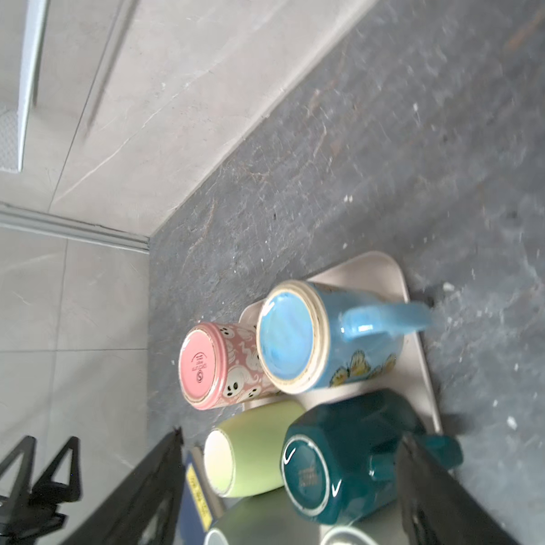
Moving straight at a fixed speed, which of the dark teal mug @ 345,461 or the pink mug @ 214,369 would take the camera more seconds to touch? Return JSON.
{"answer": "the pink mug"}
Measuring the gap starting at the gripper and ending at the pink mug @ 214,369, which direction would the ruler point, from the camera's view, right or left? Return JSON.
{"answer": "left"}
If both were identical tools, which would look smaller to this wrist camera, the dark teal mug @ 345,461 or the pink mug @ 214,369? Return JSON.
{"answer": "the pink mug"}
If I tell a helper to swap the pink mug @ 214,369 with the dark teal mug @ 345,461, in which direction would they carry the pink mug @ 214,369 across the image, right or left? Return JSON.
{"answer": "right"}
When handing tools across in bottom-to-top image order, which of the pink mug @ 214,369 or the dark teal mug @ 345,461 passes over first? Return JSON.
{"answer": "the dark teal mug"}
